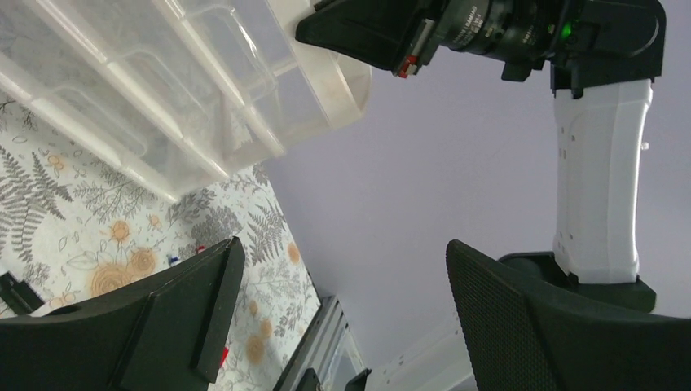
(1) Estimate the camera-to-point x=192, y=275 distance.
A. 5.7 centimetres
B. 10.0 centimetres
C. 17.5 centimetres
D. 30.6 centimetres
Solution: B
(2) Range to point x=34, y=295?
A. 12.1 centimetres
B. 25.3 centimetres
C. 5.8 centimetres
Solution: B
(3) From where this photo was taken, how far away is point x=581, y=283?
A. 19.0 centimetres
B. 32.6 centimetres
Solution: B
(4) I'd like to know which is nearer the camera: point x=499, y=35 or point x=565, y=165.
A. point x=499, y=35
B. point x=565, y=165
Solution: A
